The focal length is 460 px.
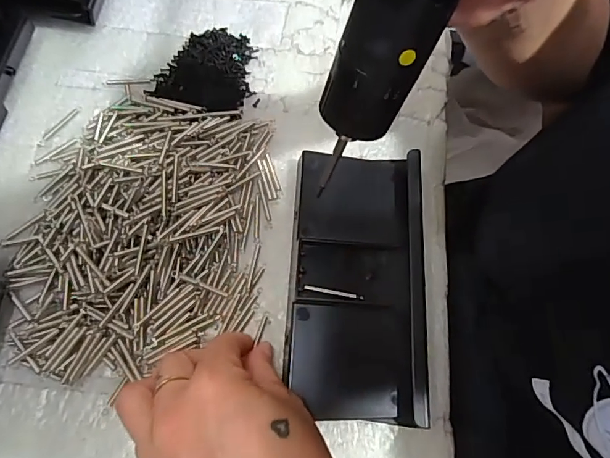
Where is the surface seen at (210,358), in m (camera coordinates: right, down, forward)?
(-0.043, 0.059, 0.209)

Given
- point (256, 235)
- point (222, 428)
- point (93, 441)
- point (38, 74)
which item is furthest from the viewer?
point (38, 74)

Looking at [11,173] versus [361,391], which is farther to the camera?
[11,173]

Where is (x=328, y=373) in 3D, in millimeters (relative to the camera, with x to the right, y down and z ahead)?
(13, 82, 263)

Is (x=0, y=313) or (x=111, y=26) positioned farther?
(x=111, y=26)

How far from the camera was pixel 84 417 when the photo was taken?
0.26m

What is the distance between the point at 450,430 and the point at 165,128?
26.3cm

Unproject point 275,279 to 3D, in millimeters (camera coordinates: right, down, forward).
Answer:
(-19, 33, 296)

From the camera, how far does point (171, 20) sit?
1.191 ft

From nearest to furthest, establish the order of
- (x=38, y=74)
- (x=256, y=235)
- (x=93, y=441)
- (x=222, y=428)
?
(x=222, y=428) < (x=93, y=441) < (x=256, y=235) < (x=38, y=74)

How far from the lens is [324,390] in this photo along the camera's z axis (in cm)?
26.0

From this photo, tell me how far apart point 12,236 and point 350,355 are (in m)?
0.23

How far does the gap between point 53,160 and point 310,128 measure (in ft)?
0.59

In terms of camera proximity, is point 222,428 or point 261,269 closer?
point 222,428

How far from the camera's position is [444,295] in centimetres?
29.8

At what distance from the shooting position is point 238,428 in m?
0.19

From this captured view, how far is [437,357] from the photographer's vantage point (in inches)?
11.19

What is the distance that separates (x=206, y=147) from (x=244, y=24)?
0.12 meters

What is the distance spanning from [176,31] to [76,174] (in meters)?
0.14

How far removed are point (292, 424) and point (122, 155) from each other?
20.5 centimetres

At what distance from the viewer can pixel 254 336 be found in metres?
0.28

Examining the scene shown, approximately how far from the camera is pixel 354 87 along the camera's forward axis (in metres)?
0.18

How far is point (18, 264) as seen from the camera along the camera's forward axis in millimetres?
284
